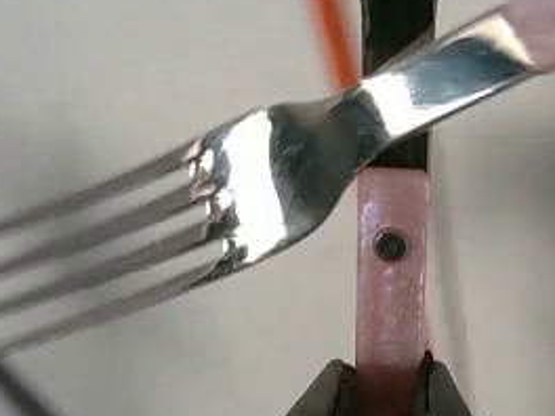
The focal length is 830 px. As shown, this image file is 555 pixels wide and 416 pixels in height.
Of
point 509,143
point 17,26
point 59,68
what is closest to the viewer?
point 509,143

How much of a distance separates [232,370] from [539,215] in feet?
0.576

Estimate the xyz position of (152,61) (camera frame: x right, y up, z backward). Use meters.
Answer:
(-0.045, 0.054, -0.326)

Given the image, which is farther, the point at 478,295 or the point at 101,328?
the point at 101,328

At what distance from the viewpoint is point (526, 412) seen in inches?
8.29

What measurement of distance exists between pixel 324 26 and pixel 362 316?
0.125 m

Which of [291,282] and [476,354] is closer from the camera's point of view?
[476,354]

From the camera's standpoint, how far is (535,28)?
0.361 feet

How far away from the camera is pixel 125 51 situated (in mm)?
343

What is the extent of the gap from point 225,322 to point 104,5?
0.133 meters

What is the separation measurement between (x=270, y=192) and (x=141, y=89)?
0.717ft

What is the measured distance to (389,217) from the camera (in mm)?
129

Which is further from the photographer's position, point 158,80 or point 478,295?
point 158,80

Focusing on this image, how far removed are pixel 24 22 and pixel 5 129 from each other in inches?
3.05

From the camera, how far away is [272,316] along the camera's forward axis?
0.987 ft

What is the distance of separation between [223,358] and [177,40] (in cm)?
12.4

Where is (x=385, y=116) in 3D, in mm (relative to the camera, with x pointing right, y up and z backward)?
(16, 13, -121)

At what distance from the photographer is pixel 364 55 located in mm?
126

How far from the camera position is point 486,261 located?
211mm

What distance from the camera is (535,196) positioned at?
19.4 cm

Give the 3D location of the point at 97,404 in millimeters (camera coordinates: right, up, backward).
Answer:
(-97, -109, -468)

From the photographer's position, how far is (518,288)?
0.204m

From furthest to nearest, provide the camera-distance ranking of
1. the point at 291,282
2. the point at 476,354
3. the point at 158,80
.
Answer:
1. the point at 158,80
2. the point at 291,282
3. the point at 476,354
